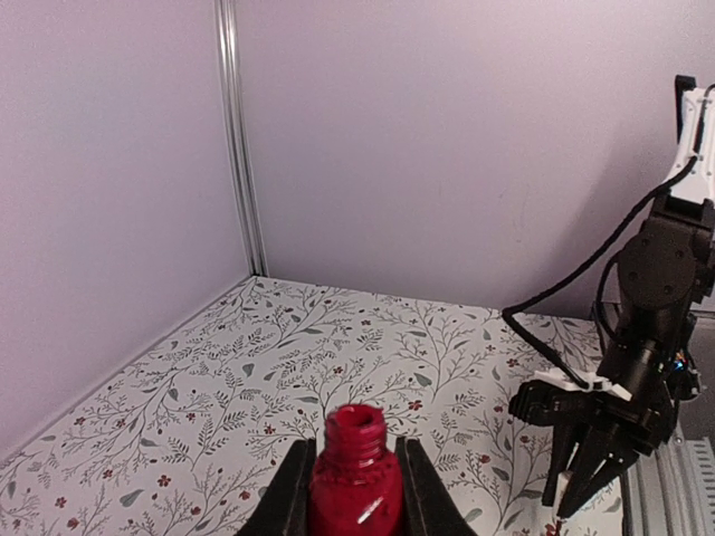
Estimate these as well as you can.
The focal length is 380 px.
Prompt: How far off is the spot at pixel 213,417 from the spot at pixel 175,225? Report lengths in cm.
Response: about 38.0 centimetres

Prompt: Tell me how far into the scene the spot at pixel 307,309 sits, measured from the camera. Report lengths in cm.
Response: about 68.4 centimetres

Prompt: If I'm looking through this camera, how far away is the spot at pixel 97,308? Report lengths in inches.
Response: about 20.2 inches

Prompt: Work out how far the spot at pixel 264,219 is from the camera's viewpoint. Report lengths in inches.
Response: about 33.2 inches

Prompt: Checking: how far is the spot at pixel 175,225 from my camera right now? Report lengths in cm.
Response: about 66.1 centimetres

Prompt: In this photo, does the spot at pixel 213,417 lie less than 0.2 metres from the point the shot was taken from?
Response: no

